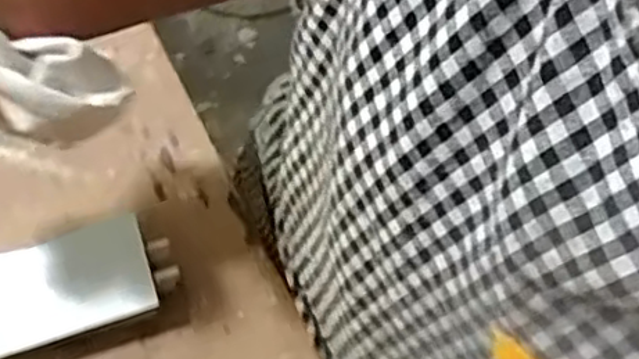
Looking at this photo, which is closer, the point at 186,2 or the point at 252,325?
the point at 186,2

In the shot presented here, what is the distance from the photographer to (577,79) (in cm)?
22.8

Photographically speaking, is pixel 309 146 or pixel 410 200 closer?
pixel 410 200

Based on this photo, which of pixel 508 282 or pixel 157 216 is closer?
pixel 508 282

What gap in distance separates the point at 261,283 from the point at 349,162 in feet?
0.958

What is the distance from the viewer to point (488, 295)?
0.910 feet

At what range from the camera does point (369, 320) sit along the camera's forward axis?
1.171 ft

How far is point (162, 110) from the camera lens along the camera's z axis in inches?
25.38

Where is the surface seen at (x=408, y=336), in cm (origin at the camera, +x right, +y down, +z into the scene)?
(3.4, 6.1, 34.0)

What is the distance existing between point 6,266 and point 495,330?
0.389 m

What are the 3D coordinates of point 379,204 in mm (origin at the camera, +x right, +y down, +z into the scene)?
(21, 9, 311)

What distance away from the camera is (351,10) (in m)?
0.315

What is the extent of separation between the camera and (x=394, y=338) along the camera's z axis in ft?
1.146

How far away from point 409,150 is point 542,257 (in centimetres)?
6.0

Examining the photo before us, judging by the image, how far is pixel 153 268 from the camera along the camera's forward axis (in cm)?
57.8

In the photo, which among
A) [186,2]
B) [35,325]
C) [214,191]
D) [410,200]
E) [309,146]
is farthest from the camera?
[214,191]

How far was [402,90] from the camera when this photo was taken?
0.284m

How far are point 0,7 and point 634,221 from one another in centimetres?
32.7

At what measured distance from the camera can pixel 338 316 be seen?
0.379 metres

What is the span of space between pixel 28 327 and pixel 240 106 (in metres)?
1.008

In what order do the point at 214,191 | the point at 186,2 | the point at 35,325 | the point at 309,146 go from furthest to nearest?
the point at 214,191 > the point at 35,325 > the point at 186,2 > the point at 309,146

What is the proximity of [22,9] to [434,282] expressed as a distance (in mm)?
255

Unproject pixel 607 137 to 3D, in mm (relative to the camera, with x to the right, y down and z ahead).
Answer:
(72, -10, 225)
